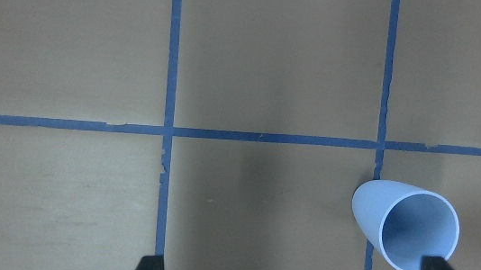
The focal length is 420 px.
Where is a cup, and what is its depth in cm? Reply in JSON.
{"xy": [409, 221], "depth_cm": 46.0}
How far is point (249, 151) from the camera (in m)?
0.464
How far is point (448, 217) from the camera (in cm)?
40.3
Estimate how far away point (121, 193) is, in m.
0.449
